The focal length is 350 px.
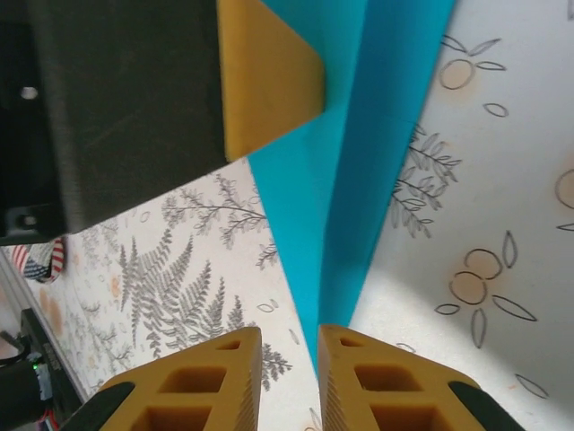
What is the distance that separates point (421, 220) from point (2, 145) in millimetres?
104

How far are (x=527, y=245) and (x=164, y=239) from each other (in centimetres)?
17.7

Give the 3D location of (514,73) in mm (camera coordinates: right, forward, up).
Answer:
(56, 87, 35)

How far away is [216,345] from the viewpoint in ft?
0.261

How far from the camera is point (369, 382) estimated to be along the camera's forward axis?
0.074 m

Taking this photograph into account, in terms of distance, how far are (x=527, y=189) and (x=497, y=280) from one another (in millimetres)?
25

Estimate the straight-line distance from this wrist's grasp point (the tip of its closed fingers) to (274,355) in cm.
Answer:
6.3

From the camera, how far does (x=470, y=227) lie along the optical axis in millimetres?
97

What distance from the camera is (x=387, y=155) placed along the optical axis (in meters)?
0.109

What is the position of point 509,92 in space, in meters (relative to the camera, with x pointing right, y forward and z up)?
(0.056, 0.088, 0.031)

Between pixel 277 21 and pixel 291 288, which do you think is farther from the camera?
pixel 291 288

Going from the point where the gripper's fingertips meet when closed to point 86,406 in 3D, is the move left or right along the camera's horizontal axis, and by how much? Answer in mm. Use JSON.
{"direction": "left", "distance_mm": 34}

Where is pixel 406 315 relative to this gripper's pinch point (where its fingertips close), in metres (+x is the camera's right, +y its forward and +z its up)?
(0.037, 0.017, 0.003)

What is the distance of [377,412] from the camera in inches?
2.32

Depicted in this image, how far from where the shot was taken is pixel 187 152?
0.233 ft

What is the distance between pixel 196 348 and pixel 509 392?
8.2 cm

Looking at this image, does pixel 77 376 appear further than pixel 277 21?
Yes

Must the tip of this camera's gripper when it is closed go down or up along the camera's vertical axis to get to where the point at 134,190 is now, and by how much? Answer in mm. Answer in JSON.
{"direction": "up", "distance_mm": 39}

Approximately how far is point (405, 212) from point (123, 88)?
8.3cm

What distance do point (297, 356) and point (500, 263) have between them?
8.5cm

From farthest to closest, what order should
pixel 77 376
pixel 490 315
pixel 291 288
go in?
pixel 77 376
pixel 291 288
pixel 490 315

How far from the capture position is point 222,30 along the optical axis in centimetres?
6.8

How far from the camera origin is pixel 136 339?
239 millimetres

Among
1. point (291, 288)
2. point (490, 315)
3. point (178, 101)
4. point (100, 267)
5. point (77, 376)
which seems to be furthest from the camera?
point (77, 376)

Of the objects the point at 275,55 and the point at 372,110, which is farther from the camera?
the point at 372,110

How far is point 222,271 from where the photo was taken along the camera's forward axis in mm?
171

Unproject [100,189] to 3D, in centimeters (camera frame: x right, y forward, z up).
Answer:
(-3.6, 6.8, 0.5)
